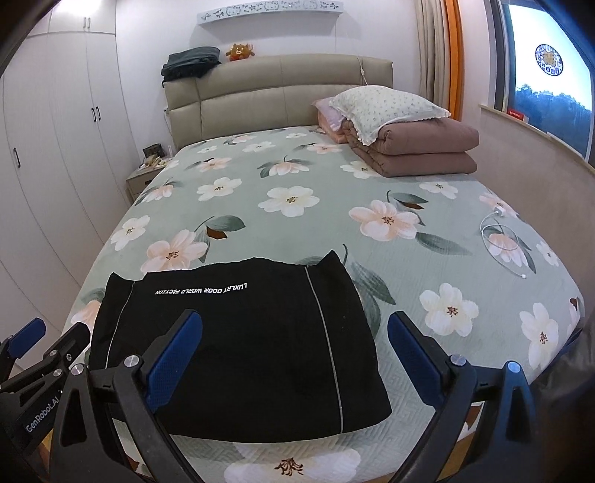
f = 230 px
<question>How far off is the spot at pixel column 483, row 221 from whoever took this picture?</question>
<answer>The depth is 61.1cm.</answer>
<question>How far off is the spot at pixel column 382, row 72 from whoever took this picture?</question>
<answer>The depth is 143.5cm.</answer>
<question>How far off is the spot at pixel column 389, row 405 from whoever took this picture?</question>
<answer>The depth is 25.8cm.</answer>
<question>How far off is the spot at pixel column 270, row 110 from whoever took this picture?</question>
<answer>The depth is 154.7cm.</answer>
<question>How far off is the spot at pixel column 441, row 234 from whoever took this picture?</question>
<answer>The depth is 57.4cm.</answer>
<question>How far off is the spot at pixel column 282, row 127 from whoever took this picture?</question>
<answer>The depth is 164.4cm.</answer>
